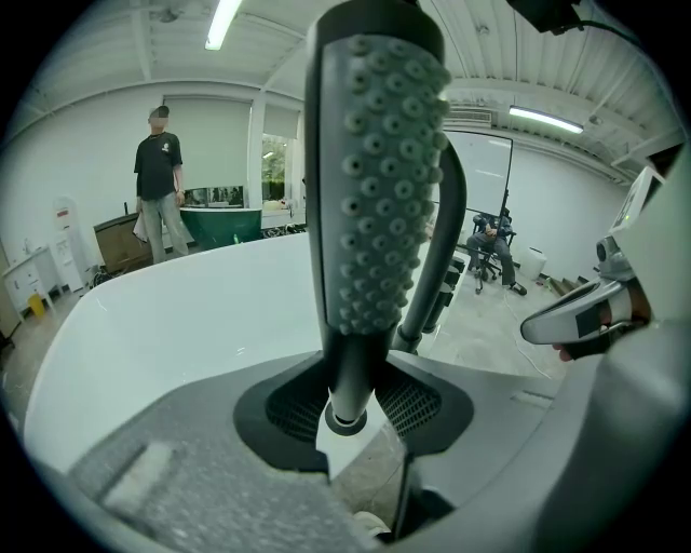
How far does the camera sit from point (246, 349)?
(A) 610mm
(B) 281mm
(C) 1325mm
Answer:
A
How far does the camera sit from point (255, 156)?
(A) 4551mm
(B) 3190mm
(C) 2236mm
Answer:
C
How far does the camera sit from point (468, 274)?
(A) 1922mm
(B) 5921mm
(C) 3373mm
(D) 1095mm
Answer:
A
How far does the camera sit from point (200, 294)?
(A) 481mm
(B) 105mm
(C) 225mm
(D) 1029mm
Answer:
A
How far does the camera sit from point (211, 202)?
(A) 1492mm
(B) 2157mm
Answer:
B
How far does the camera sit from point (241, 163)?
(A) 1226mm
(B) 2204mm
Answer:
B
